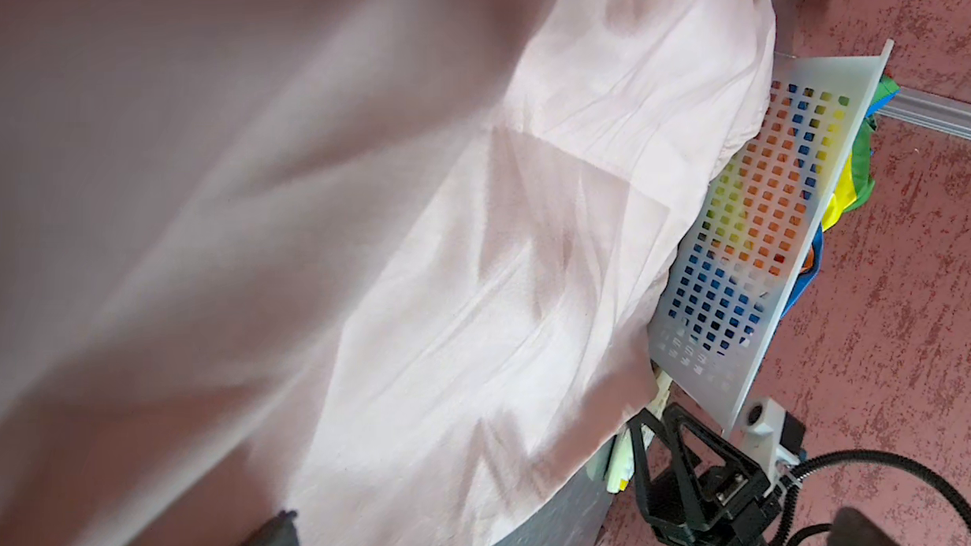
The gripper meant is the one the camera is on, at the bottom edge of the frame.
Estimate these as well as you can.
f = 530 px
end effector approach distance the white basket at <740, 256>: 367 millimetres.
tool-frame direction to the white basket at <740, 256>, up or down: Down.
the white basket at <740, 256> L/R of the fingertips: Right.
